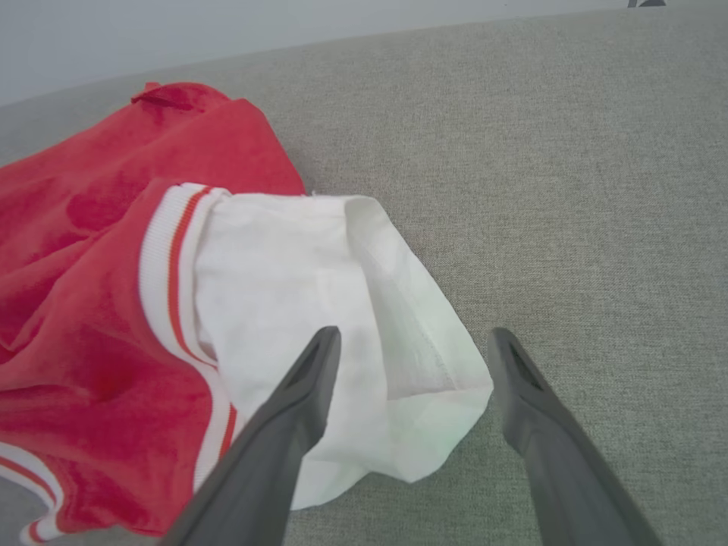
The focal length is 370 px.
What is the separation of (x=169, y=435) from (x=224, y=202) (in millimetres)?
109

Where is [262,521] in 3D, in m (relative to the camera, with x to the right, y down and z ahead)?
(-0.017, 0.042, 0.066)

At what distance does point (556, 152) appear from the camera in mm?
205

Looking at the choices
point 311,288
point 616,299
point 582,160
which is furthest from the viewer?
point 582,160

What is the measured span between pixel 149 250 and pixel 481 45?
0.904 feet

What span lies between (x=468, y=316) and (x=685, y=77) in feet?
0.733

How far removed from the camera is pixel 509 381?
85mm

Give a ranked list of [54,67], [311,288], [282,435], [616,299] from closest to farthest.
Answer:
[282,435], [311,288], [616,299], [54,67]

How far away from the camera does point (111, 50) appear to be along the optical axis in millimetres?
585

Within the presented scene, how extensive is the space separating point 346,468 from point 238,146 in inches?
6.01

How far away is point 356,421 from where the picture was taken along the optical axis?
0.393ft

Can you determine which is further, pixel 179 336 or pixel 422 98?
pixel 422 98

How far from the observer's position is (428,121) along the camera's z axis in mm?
240

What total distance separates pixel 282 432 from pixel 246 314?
0.063m

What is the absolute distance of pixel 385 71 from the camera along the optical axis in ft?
0.936

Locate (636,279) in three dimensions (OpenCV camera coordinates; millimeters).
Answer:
(125, 3, 160)

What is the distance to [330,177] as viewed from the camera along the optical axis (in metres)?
0.233

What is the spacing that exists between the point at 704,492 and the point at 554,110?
8.25 inches

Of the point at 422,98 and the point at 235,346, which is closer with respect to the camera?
the point at 235,346

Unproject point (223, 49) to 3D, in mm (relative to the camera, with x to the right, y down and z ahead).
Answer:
(-198, -317, 554)

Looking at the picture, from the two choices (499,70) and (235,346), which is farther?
(499,70)

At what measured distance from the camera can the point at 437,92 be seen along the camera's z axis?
254 mm

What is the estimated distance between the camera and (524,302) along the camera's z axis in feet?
0.553
